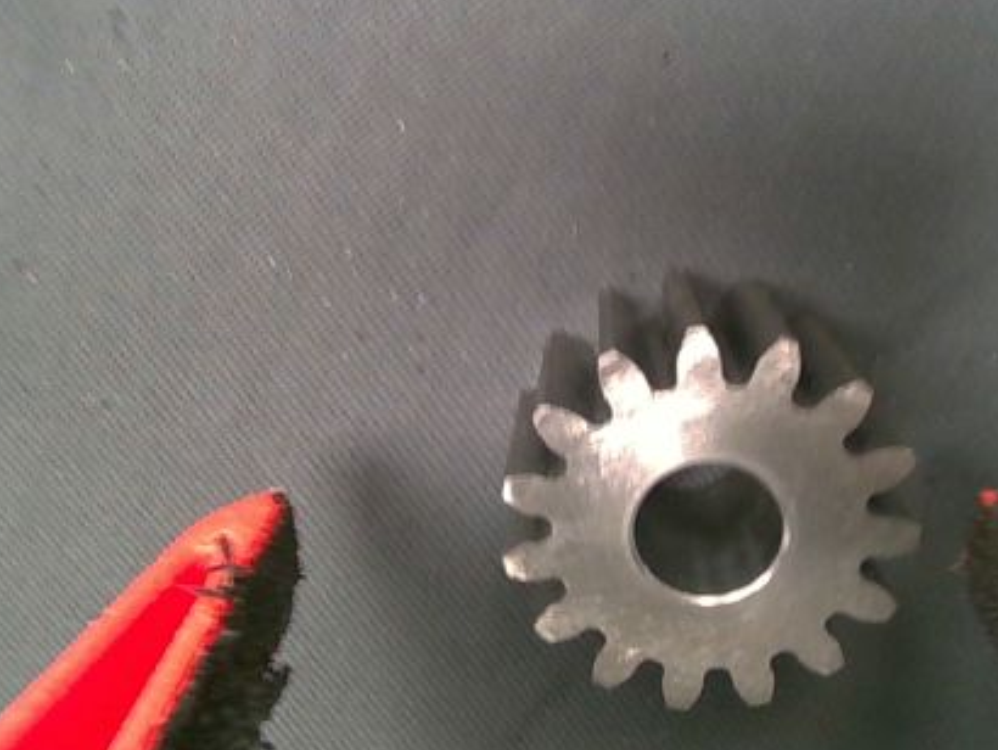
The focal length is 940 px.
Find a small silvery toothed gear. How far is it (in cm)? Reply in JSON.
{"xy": [704, 493], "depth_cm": 10.9}
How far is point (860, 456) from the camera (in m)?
0.090
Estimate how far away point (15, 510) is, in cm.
12.2
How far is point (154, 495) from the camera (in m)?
0.120
